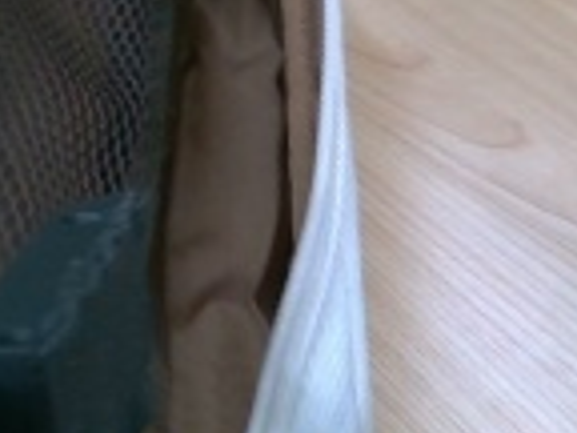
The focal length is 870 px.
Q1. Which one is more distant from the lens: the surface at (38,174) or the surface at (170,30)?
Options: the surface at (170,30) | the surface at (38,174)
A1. the surface at (170,30)

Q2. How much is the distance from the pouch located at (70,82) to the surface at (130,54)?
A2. 2.3 centimetres.

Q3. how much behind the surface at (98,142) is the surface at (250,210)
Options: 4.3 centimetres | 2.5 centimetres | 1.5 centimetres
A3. 4.3 centimetres

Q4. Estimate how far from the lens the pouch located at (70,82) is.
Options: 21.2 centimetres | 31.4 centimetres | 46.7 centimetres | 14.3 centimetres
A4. 21.2 centimetres

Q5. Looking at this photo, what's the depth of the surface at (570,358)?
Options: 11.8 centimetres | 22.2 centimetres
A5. 22.2 centimetres

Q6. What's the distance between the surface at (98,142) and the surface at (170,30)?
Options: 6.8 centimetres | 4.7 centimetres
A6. 4.7 centimetres

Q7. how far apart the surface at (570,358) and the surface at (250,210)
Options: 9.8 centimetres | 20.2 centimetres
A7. 9.8 centimetres

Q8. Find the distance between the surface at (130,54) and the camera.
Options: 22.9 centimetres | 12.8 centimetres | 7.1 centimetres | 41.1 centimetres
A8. 22.9 centimetres

